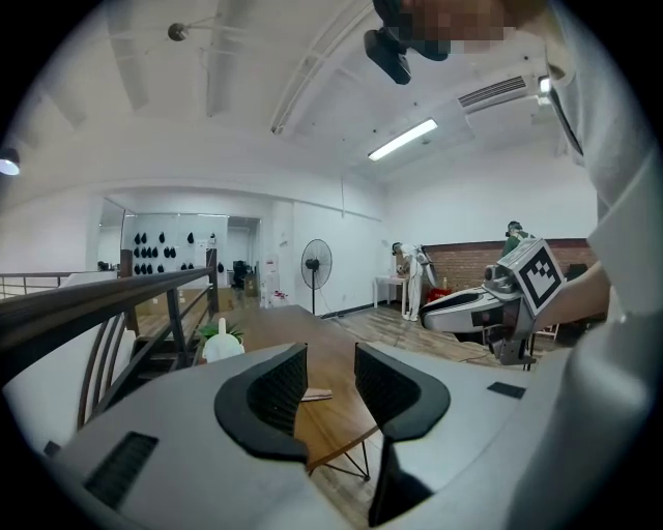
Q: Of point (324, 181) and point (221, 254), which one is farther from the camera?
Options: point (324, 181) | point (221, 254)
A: point (221, 254)
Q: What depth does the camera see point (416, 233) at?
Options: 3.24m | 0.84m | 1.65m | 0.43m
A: 3.24m
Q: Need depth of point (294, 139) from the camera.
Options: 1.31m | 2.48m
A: 2.48m
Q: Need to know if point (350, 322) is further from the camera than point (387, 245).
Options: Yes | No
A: No
